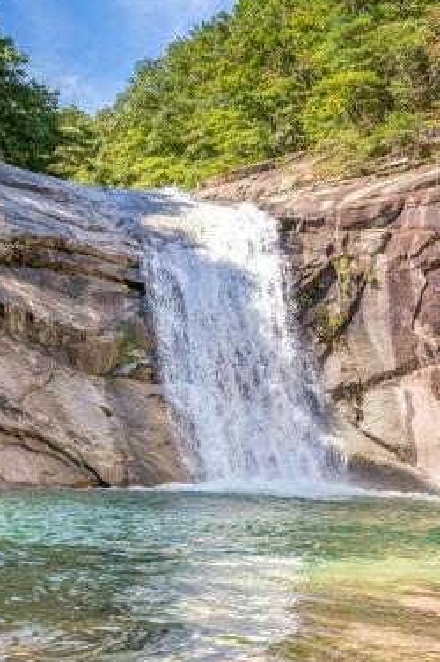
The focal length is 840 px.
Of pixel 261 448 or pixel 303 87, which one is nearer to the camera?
pixel 261 448

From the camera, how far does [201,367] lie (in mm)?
20805

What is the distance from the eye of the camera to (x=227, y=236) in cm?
2372

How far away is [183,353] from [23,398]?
4.74 metres

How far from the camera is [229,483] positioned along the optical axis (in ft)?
61.5

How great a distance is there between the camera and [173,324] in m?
20.9

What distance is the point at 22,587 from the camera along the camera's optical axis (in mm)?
6704

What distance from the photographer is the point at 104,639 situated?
16.8 feet

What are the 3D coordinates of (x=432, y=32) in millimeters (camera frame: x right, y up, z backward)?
(6790, 9538, -27520)

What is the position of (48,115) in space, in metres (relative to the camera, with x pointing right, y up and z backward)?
(-8.99, 11.26, -44.52)

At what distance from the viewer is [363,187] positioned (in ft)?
76.9

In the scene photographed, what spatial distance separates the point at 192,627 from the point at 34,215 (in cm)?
1635

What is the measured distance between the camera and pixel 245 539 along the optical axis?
390 inches

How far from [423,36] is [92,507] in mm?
20803

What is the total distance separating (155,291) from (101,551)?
12.8 meters

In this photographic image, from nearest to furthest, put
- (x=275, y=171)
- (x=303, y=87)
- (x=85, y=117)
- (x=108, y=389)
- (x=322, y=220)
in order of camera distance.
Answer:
1. (x=108, y=389)
2. (x=322, y=220)
3. (x=275, y=171)
4. (x=303, y=87)
5. (x=85, y=117)

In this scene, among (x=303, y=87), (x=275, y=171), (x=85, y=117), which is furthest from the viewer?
(x=85, y=117)

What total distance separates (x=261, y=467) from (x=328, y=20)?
2272cm

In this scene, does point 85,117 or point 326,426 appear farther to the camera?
point 85,117

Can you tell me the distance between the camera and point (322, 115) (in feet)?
109

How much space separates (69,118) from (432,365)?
119 ft

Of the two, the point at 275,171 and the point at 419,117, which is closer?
the point at 419,117

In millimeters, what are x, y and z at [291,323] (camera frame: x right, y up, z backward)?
(1897, 203, -22494)
